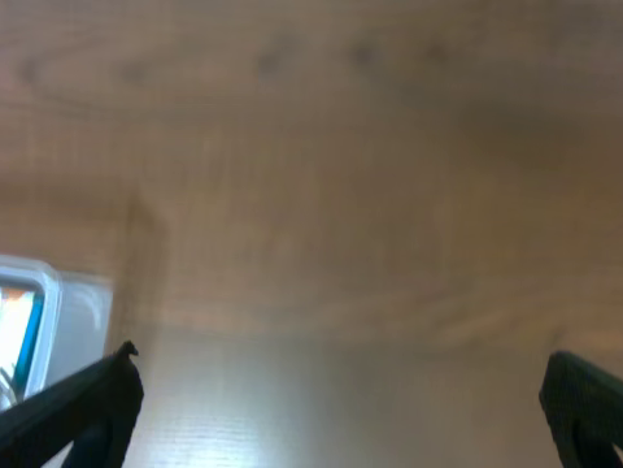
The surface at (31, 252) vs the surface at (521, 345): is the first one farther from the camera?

Yes

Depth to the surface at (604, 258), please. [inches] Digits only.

14.1

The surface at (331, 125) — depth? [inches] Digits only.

15.9

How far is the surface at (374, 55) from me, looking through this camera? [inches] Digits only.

16.2

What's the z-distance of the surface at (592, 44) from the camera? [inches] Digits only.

15.4

